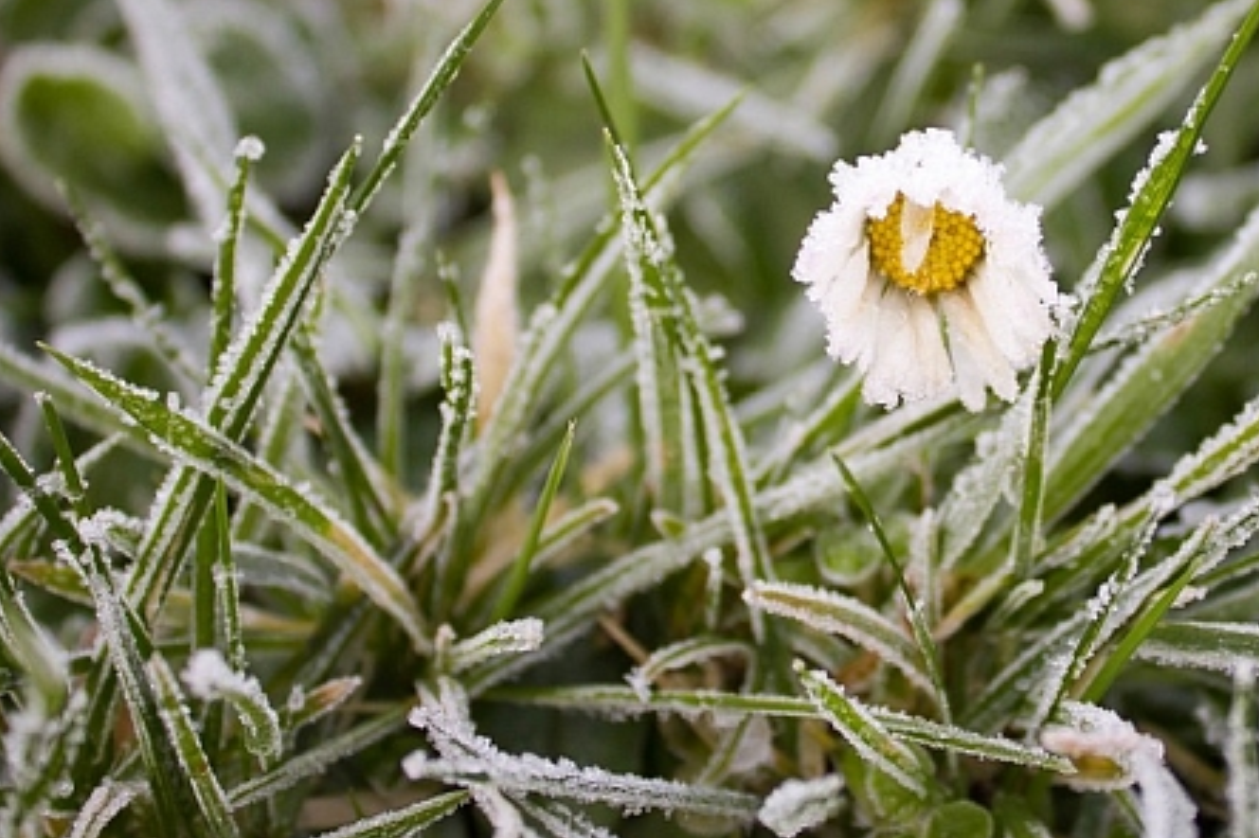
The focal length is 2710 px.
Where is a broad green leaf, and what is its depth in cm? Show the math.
Location: (260, 490)
Edges: (58, 356), (430, 640)
Size in the image = √((430 − 58)² + (640 − 356)²) = 468 px
True size ≈ 3.0 cm
Depth = focal length × true size ÷ size in the image = 2710 × 3.0 ÷ 468 = 17.4 cm
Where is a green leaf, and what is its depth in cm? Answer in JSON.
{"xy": [1158, 194], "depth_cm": 17.1}
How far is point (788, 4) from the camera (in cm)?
26.7
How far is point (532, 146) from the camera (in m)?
0.26
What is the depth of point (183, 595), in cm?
18.5
